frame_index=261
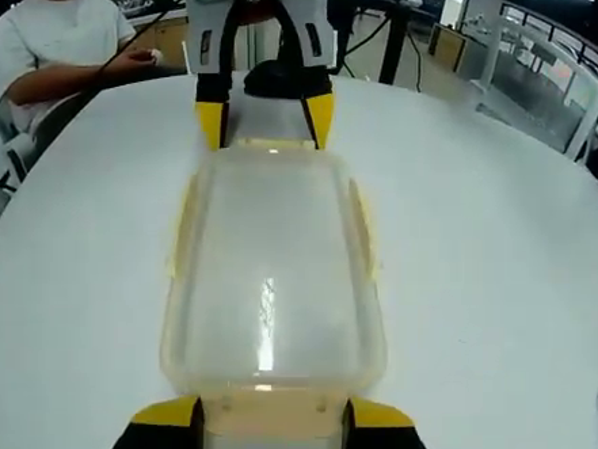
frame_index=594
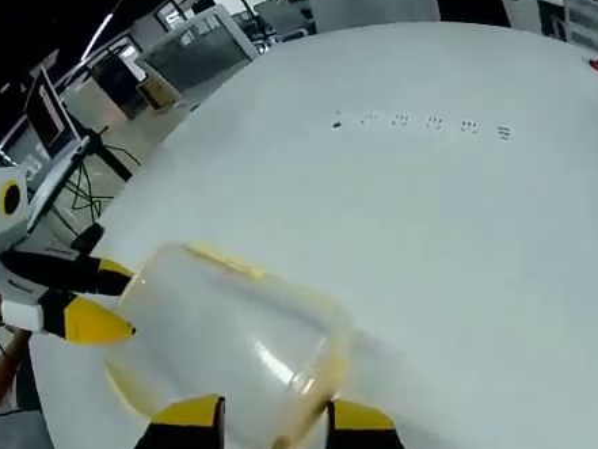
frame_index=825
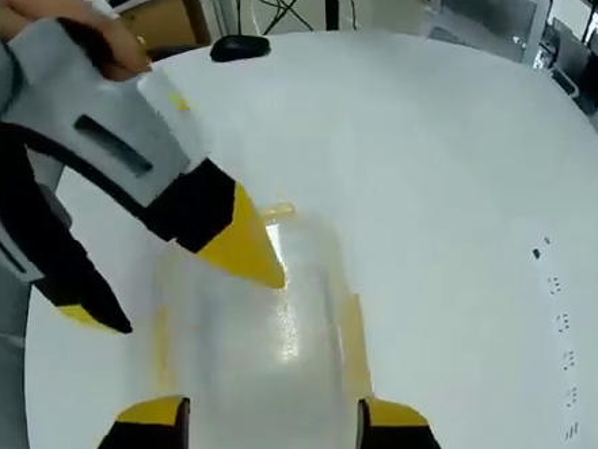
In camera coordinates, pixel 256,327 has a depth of twenty-one centimetres.
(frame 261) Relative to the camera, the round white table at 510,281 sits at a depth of eighteen centimetres.
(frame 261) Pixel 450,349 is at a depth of fourteen centimetres.
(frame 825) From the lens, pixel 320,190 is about twenty-seven centimetres away.
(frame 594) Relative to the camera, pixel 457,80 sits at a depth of thirty-four centimetres.
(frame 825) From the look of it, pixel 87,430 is fifteen centimetres from the camera.
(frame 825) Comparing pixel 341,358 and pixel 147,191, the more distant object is pixel 341,358.
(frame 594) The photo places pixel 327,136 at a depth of thirty-five centimetres.
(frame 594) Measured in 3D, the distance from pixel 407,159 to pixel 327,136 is twelve centimetres.
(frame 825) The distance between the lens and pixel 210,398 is eighteen centimetres.
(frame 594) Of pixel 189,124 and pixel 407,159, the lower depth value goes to pixel 407,159.
